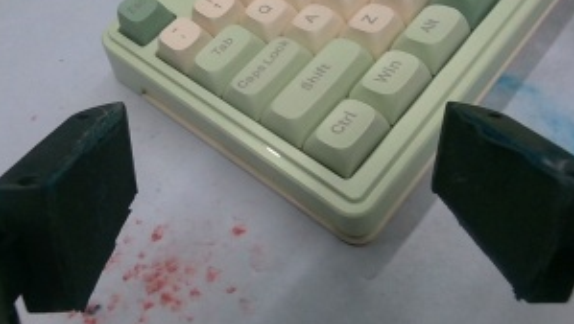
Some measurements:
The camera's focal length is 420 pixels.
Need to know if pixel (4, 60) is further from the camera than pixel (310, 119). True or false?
true
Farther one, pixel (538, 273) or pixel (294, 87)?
Pixel (294, 87) is the more distant one.
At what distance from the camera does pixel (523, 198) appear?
Roughly 3.1 inches from the viewpoint.
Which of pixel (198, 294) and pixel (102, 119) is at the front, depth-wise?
I'd say pixel (102, 119).
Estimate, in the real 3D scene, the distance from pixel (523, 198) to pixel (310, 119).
I'd say 2.7 inches.
